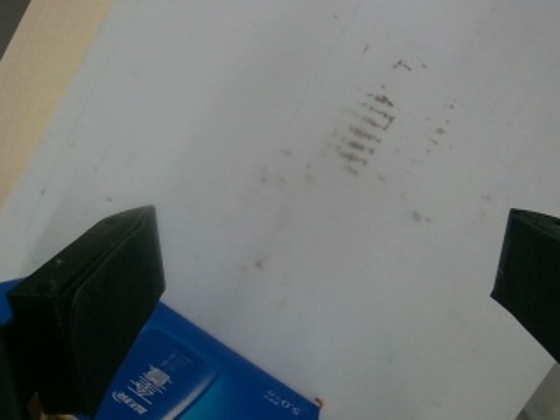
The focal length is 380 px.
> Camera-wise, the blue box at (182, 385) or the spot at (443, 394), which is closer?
The blue box at (182, 385) is in front.
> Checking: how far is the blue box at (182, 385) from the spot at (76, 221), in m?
~0.199 m
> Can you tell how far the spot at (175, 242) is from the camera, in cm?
Its depth is about 35.3 cm.
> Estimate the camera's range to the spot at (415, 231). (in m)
0.324 m or so.
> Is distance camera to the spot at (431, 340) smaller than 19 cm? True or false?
False
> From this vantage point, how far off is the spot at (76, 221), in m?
0.367 m or so.
